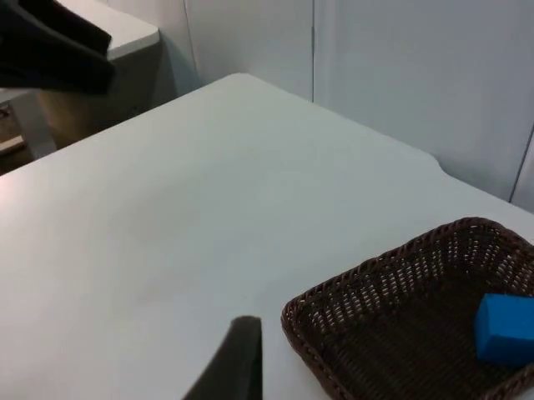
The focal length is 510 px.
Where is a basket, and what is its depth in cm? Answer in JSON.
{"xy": [385, 331], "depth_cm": 55.9}
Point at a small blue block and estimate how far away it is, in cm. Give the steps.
Location: (505, 317)
Edges: (504, 295), (504, 364)
Apparent span = 364 - 295 = 69 px
Physical span ≈ 6.9 cm
Depth = focal length × physical span / apparent span = 510 × 6.9 / 69 = 51.0 cm
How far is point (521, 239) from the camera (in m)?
0.583
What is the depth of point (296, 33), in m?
0.916
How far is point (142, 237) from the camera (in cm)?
71.9
